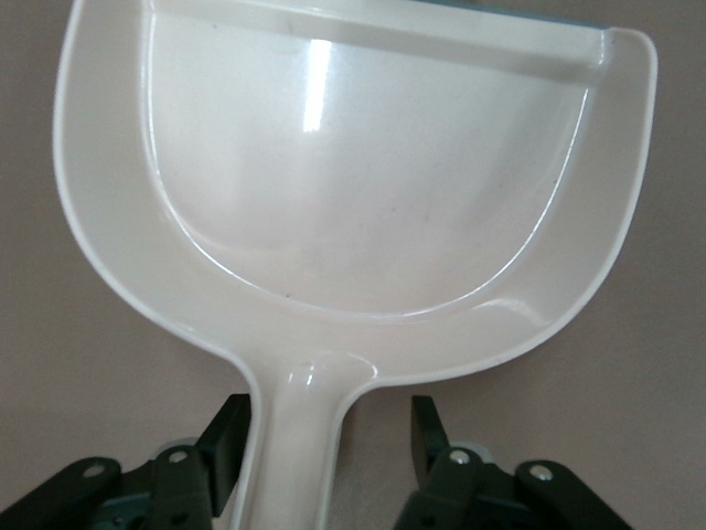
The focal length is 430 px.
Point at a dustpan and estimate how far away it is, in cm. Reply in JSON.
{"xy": [361, 195], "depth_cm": 18.4}
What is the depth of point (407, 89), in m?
0.183
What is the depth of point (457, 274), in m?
0.184
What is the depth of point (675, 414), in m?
0.207
